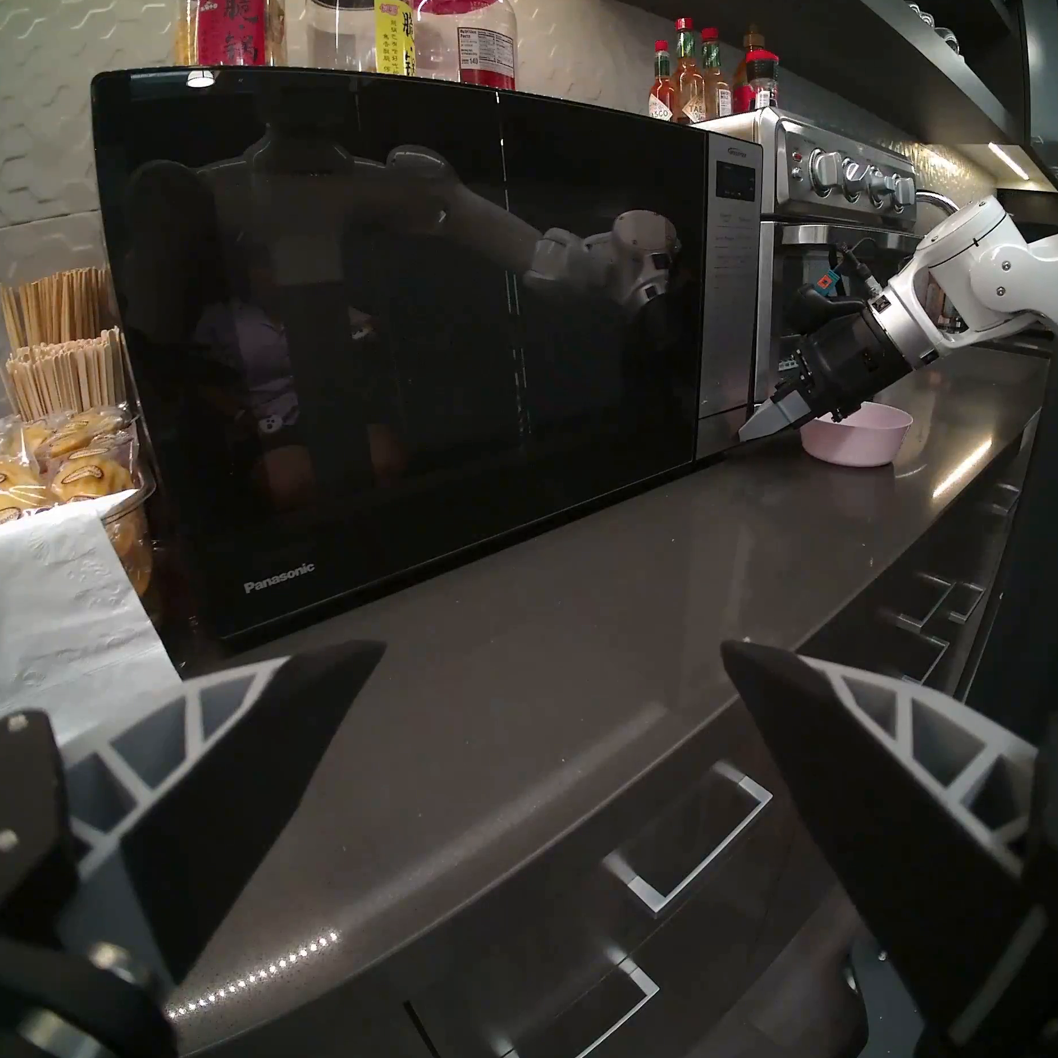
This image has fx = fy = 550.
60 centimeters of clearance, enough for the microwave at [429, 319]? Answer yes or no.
Yes
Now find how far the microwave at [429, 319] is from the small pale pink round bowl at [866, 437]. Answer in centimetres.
About 44.0 centimeters
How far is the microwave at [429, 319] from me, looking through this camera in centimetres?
About 32.6 centimeters
